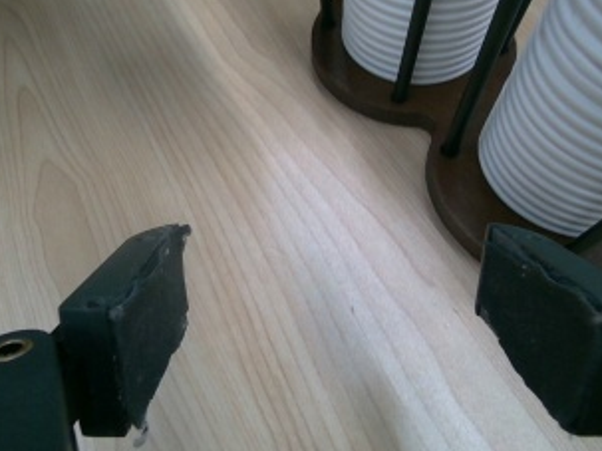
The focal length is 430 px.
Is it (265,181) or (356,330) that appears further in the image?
(265,181)

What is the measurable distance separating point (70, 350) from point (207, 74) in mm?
203

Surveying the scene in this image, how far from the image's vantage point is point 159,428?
15.5cm

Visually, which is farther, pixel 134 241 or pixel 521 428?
pixel 521 428

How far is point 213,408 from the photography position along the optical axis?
0.16 metres

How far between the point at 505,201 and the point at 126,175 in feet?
0.57

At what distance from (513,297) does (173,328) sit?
70 mm

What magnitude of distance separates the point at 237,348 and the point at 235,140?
0.10m

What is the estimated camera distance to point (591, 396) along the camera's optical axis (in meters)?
0.07

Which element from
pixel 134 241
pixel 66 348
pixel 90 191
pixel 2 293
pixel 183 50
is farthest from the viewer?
pixel 183 50

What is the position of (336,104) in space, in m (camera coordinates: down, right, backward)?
(-0.063, 0.019, -0.226)

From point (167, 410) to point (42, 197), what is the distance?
121 millimetres

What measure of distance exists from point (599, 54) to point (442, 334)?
0.10 m

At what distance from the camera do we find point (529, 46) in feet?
0.49

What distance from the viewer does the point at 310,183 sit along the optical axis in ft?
0.67

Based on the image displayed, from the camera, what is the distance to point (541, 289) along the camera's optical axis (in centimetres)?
7.7

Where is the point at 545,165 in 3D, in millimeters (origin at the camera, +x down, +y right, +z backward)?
(-21, 87, -153)

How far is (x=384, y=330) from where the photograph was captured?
16.9 cm

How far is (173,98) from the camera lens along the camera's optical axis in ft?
0.76

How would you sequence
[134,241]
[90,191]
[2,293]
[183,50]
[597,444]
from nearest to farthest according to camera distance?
[134,241]
[597,444]
[2,293]
[90,191]
[183,50]

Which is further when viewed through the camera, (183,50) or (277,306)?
(183,50)

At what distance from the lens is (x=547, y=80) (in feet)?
0.46

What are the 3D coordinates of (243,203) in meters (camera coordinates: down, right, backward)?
(-0.010, -0.027, -0.199)
